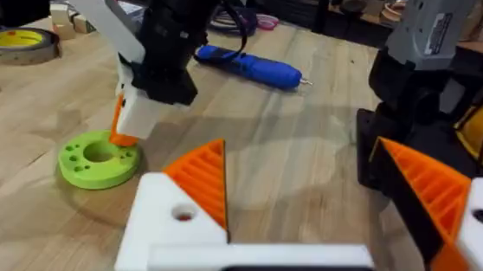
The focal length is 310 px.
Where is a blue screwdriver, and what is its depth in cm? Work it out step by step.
Location: (266, 71)
Edge pixels: (252, 79), (257, 57)
Span in the image = sqrt((257 - 252)^2 + (79 - 57)^2) = 23 px
Real span: about 4.2 cm
Depth = focal length * real span / span in the image = 310 * 4.2 / 23 = 56.6 cm
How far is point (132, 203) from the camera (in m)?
0.343
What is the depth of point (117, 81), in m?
0.536
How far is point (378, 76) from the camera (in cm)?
41.6
